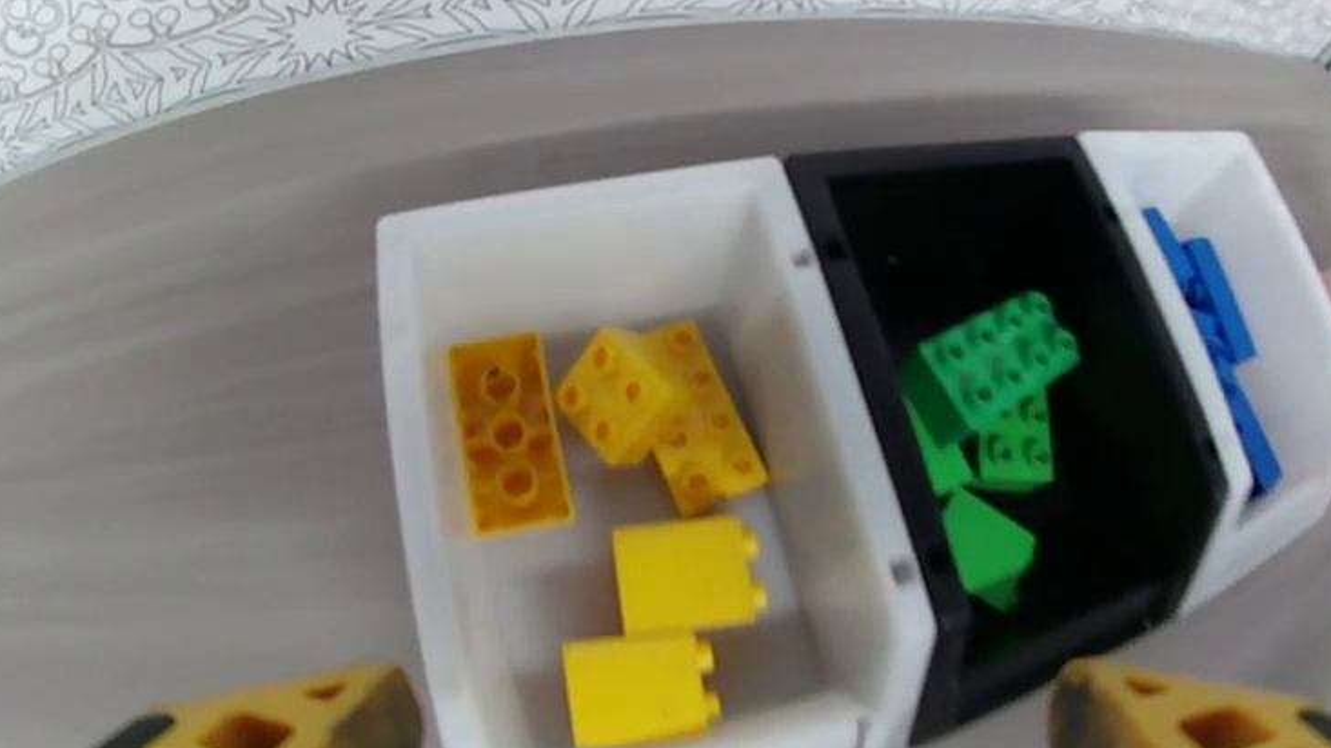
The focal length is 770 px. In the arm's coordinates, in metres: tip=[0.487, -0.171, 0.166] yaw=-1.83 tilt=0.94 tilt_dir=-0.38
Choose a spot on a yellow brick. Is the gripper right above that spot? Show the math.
Yellow brick: pixel (636, 690)
Where the gripper would land: (653, 705)
Offset right in the picture ≈ -0.005 m
Offset up in the picture ≈ 0.004 m
Picture right, in the arm's axes = (cos(yaw), sin(yaw)) = (cos(-1.83), sin(-1.83)) = (-0.256, -0.967)
Picture up, in the arm's axes = (-sin(yaw), cos(yaw)) = (0.967, -0.256)
Move = offset right × picture right + offset up × picture up = -0.005 × (-0.256, -0.967) + 0.004 × (0.967, -0.256) = (0.005, 0.004) m
Target = tip + move = (0.487, -0.171) + (0.005, 0.004) = (0.492, -0.167) m
Distance to move = √(0.005² + 0.004²) = 0.006 m
Lined up (within 0.02 m)? 0.006 < 0.02, so yes
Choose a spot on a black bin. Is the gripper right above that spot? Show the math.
Black bin: pixel (923, 233)
Where the gripper would land: (653, 705)
Offset right in the picture ≈ 0.091 m
Offset up in the picture ≈ 0.160 m
Picture right, in the arm's axes = (cos(yaw), sin(yaw)) = (cos(-1.83), sin(-1.83)) = (-0.256, -0.967)
Picture up, in the arm's axes = (-sin(yaw), cos(yaw)) = (0.967, -0.256)
Move = offset right × picture right + offset up × picture up = 0.091 × (-0.256, -0.967) + 0.160 × (0.967, -0.256) = (0.131, -0.129) m
Target = tip + move = (0.487, -0.171) + (0.131, -0.129) = (0.618, -0.300) m
Distance to move = √(0.131² + (-0.129)²) = 0.184 m
Lined up (within 0.02 m)? 0.184 ≥ 0.02, so no
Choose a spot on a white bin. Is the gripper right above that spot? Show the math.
White bin: pixel (818, 681)
Where the gripper would land: (653, 705)
Offset right in the picture ≈ 0.057 m
Offset up in the picture ≈ 0.007 m
Picture right, in the arm's axes = (cos(yaw), sin(yaw)) = (cos(-1.83), sin(-1.83)) = (-0.256, -0.967)
Picture up, in the arm's axes = (-sin(yaw), cos(yaw)) = (0.967, -0.256)
Move = offset right × picture right + offset up × picture up = 0.057 × (-0.256, -0.967) + 0.007 × (0.967, -0.256) = (-0.008, -0.057) m
Target = tip + move = (0.487, -0.171) + (-0.008, -0.057) = (0.479, -0.228) m
Distance to move = √((-0.008)² + (-0.057)²) = 0.058 m
Lined up (within 0.02 m)? 0.058 ≥ 0.02, so no
